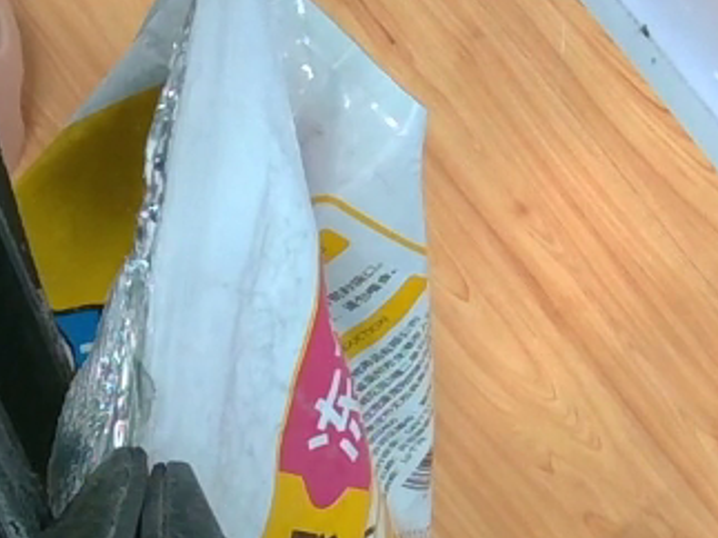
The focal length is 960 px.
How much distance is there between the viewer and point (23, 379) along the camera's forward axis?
0.14 meters

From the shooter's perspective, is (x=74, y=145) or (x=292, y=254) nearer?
(x=292, y=254)

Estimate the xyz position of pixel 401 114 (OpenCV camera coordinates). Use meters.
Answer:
(0.008, -0.034, 0.221)

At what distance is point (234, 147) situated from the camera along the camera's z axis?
16.9 cm

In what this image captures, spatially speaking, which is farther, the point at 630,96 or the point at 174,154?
the point at 630,96

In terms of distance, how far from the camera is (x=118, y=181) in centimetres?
20.2

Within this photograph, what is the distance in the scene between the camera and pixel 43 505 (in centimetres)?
12.9

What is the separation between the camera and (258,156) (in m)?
0.17

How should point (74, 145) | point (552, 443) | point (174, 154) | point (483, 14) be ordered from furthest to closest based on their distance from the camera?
point (483, 14) → point (552, 443) → point (74, 145) → point (174, 154)

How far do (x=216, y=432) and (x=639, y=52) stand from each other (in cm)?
43.1

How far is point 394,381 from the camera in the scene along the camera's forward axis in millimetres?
268

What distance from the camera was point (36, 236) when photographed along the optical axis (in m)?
0.21

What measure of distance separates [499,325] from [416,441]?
184mm

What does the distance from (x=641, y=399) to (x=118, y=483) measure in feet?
1.30

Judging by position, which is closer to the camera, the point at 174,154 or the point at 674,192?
the point at 174,154

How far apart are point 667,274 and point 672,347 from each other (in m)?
0.04

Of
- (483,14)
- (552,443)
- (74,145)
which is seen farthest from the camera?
(483,14)

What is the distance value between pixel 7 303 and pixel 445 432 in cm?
33.8

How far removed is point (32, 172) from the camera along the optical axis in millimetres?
207

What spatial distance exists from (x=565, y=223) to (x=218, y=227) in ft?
1.15

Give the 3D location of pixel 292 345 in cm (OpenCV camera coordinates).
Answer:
(-1.3, 1.4, 17.7)

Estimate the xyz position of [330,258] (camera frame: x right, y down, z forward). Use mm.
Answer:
(-7, -2, 225)

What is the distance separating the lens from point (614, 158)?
0.51 metres
